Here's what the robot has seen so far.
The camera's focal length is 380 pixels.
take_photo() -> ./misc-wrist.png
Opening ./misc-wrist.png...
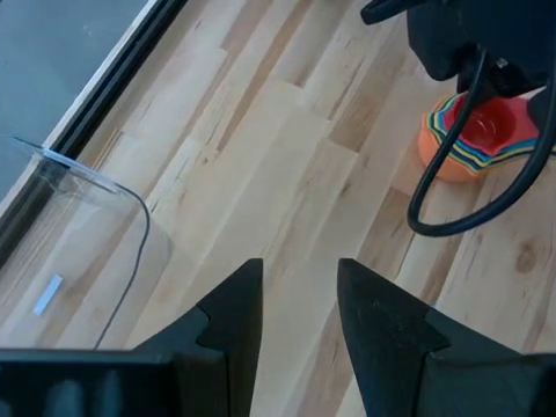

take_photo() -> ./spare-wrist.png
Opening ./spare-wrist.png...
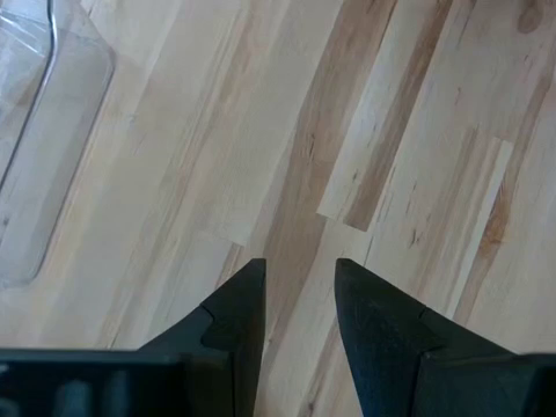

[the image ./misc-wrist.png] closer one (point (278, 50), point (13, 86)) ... point (278, 50)
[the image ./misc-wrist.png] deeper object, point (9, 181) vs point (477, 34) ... point (9, 181)
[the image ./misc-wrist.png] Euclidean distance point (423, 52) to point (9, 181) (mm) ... 419
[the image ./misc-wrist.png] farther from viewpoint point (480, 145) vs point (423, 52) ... point (480, 145)
